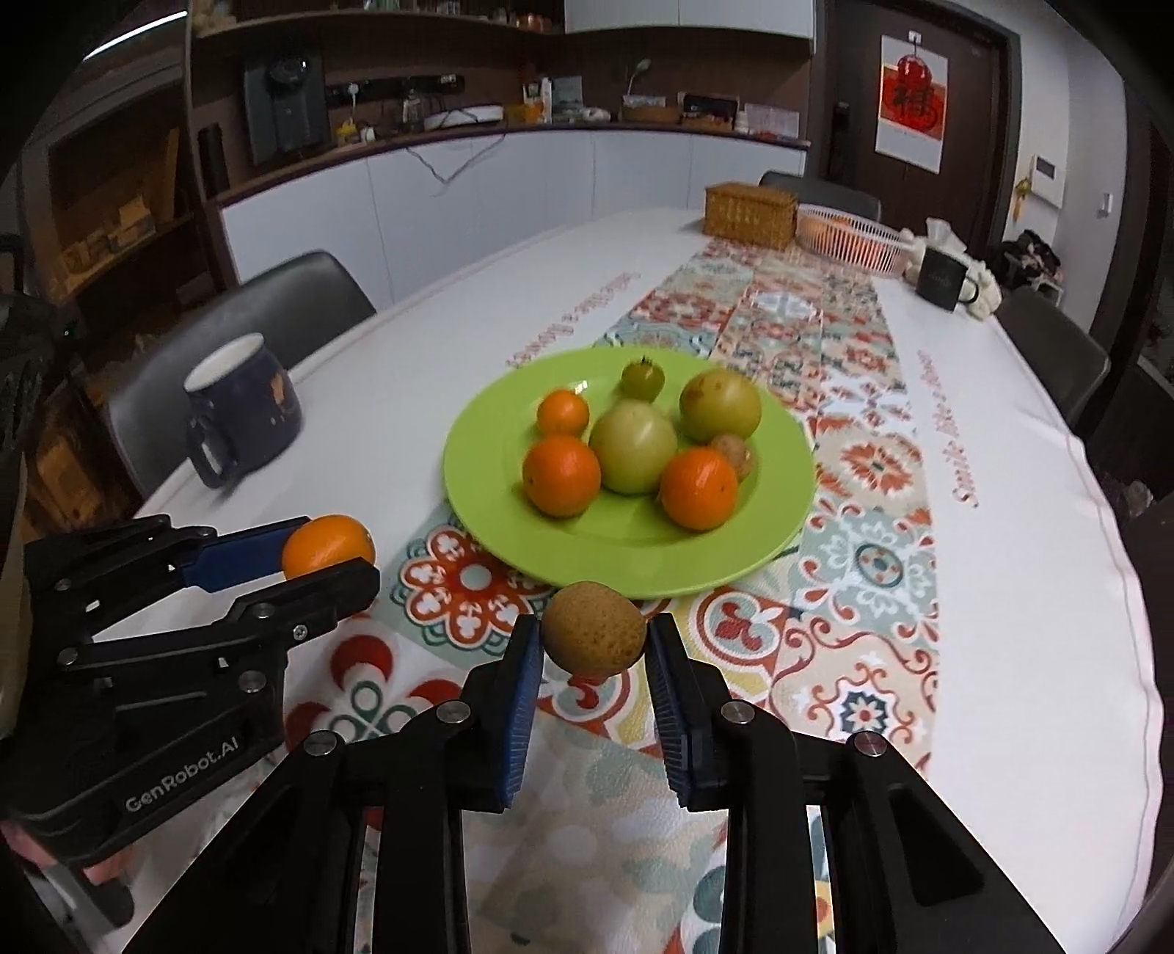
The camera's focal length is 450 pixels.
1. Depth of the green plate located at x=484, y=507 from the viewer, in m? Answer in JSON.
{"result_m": 0.227}
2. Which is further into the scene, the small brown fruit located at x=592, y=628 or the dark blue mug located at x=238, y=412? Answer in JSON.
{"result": "dark blue mug"}
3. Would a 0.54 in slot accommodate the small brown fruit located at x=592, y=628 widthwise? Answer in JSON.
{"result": false}
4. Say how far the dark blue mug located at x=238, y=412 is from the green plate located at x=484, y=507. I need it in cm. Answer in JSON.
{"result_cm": 21.2}
